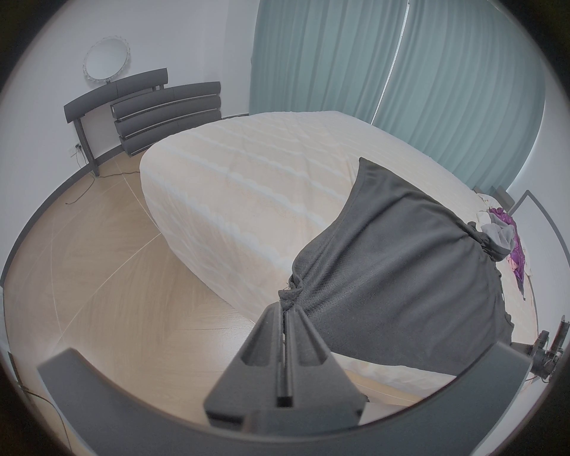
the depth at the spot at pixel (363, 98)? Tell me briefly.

Close to 110.2 cm.

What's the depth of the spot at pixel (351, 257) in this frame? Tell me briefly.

16.1 cm or so.

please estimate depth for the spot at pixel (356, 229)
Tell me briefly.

Around 18.4 cm.

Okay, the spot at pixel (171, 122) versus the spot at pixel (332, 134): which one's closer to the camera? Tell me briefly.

Pretty sure it's the spot at pixel (332, 134).

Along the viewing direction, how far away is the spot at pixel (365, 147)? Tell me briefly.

About 46.2 cm.

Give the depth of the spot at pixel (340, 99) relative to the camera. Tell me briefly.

Around 122.5 cm.

